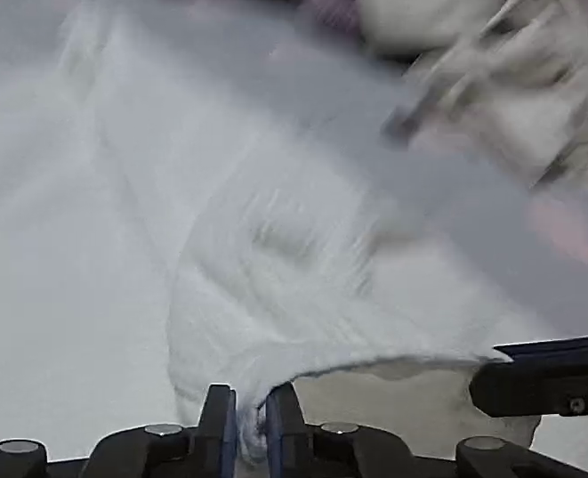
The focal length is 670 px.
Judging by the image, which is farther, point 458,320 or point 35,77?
point 35,77

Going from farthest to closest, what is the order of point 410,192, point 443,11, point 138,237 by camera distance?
point 443,11
point 410,192
point 138,237

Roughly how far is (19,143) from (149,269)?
15.8cm

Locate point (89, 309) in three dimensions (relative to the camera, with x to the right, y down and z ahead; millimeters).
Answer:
(-103, 35, 322)

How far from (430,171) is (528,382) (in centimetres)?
31.9

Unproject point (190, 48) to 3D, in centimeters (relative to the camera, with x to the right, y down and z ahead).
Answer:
(-9.9, -18.5, 61.9)

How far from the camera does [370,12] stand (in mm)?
601

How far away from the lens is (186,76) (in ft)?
1.824

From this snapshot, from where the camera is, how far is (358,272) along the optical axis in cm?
38.9

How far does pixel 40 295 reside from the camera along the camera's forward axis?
319 millimetres

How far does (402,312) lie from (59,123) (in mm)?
280

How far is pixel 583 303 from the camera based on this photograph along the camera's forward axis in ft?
1.391

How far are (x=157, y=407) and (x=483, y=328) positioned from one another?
19.8 centimetres

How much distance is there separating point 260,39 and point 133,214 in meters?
0.345

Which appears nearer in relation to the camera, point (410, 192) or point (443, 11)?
point (410, 192)

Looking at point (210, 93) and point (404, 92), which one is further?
point (404, 92)

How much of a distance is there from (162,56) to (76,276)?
0.310 m

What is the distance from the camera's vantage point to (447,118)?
21.45 inches

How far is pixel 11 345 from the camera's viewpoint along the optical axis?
289 mm

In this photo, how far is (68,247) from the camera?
35.3cm

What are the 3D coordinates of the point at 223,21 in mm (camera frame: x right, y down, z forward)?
(-75, -236, 692)

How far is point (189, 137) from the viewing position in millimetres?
469

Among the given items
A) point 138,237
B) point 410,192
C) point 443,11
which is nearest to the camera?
point 138,237
